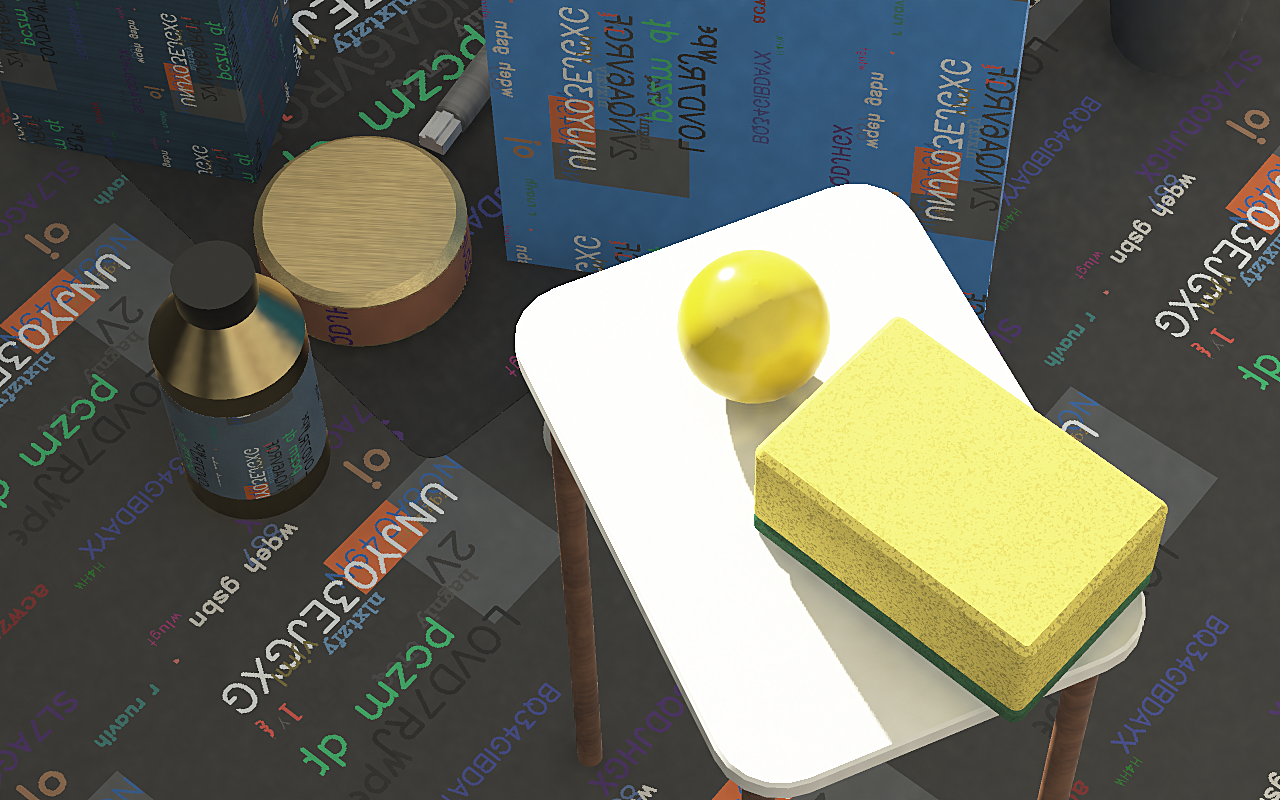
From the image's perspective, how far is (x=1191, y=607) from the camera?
1.09 m

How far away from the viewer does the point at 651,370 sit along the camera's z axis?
82.4 cm

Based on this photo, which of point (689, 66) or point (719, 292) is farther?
point (689, 66)

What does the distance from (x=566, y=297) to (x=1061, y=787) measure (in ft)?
0.69

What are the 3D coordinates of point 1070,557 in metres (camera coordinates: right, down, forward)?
(0.110, 0.040, 0.743)

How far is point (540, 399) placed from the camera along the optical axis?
32.31 inches

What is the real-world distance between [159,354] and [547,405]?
0.902 feet

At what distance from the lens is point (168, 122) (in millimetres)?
1180

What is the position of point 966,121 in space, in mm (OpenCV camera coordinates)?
(118, -101, 1048)

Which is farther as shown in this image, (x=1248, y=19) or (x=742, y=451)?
(x=1248, y=19)

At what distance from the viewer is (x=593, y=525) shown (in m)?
1.11

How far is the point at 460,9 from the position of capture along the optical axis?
1252 mm

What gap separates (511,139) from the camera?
1.11 meters

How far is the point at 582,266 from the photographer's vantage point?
1171 mm

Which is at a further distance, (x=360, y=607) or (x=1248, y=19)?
(x=1248, y=19)

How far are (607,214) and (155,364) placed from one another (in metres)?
0.19

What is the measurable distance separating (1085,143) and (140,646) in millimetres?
439
